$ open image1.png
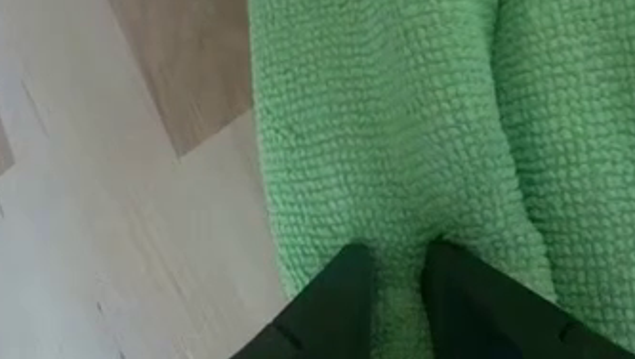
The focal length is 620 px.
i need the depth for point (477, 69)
It's about 107 mm away.
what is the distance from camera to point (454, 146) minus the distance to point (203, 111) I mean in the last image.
Approximately -26 mm.
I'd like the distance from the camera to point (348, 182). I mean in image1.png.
Roughly 116 mm.
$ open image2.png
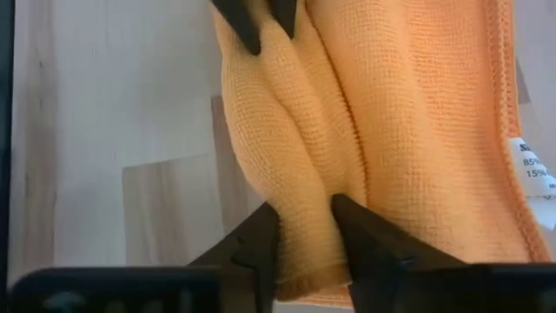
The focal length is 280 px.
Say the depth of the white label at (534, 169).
That's 100 mm.
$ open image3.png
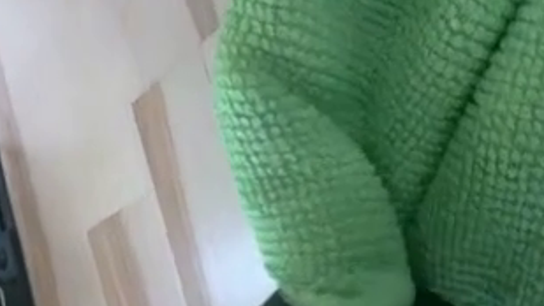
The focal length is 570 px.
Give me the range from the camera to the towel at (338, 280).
89 mm.
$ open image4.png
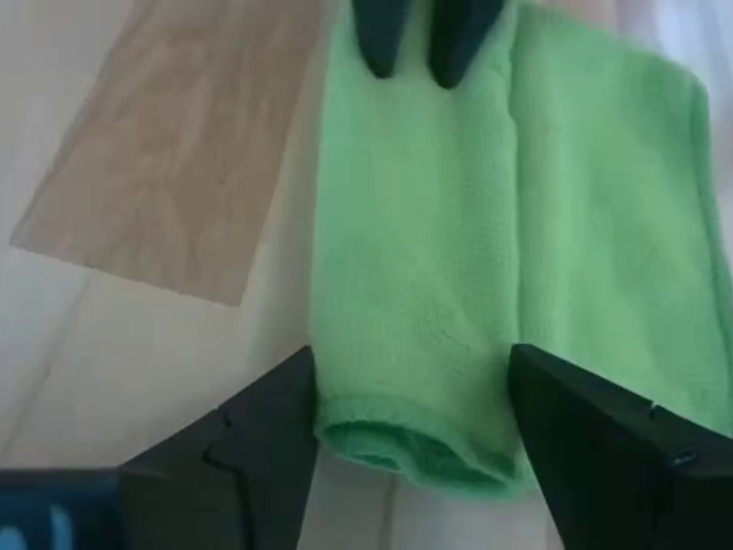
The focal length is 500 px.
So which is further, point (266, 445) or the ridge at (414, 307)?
The ridge at (414, 307) is farther.
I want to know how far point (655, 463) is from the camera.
Point (655, 463) sits about 61 mm away.
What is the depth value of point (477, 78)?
It's roughly 152 mm from the lens.
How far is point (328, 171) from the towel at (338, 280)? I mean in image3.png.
About 18 mm, straight-line.
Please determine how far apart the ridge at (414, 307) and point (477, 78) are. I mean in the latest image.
About 80 mm, straight-line.
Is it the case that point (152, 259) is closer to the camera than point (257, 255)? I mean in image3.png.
No
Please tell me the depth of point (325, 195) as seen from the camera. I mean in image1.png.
117 mm.
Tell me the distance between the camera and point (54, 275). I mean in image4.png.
Depth: 96 mm.
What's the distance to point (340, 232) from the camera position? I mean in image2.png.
It's roughly 91 mm from the lens.
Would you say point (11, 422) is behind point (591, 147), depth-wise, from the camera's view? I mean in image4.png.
No
